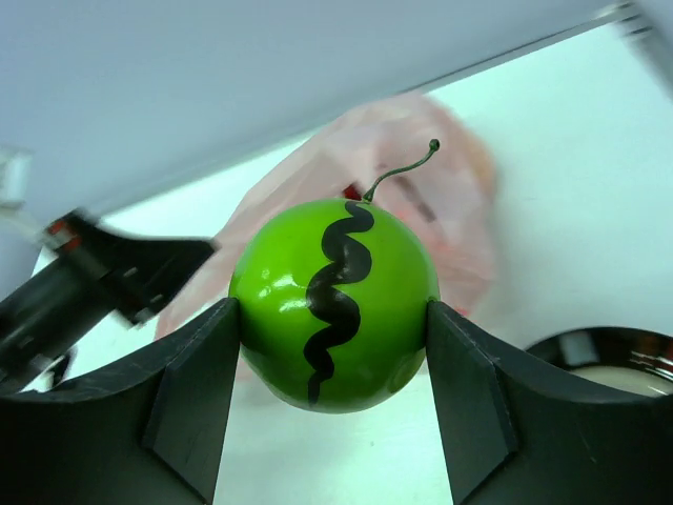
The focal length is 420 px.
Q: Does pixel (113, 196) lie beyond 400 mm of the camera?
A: Yep
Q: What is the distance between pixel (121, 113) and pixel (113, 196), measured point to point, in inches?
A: 9.0 in
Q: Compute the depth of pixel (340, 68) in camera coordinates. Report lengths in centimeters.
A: 61.8 cm
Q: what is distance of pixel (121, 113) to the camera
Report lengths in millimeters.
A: 653 mm
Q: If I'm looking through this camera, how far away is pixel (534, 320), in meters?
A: 0.396 m
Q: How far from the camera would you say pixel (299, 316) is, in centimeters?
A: 12.7 cm
